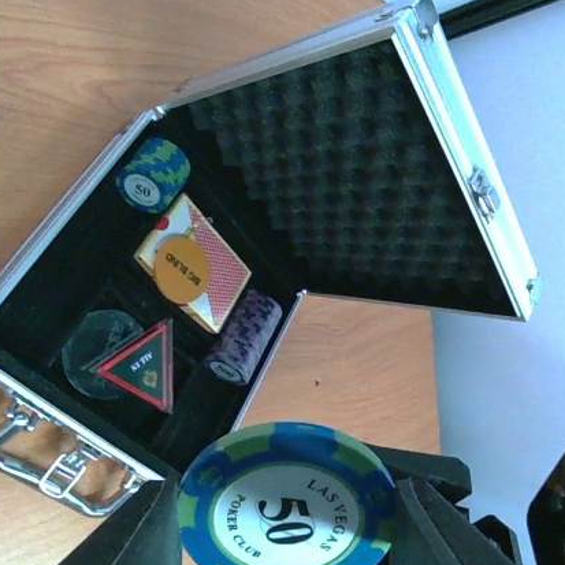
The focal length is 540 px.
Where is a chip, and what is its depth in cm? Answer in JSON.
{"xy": [286, 504], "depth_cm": 9.5}
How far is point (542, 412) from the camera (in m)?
0.752
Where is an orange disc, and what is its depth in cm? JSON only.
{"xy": [181, 260], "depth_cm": 39.2}
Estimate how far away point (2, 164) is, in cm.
32.7
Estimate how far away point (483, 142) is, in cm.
27.7
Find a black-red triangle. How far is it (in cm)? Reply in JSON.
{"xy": [141, 367], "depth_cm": 37.6}
